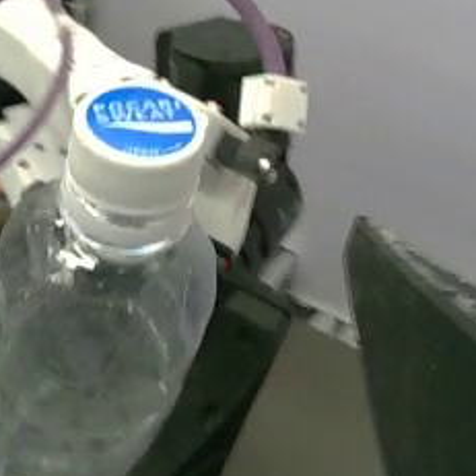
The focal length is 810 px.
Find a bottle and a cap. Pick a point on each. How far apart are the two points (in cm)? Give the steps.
Bottle: at (106, 264), depth ≈ 19.0 cm
Cap: at (139, 134), depth ≈ 17.2 cm
Offset in the image plane ≈ 3.2 cm
Depth offset = 19.0 - 17.2 = 1.8 cm
Distance = sqrt(offset in the image plane^2 + depth offset^2) = sqrt(3.2^2 + 1.8^2) = 3.7 cm
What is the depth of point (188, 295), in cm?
20.8
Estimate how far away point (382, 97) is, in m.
0.740
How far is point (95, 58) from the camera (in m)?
0.498
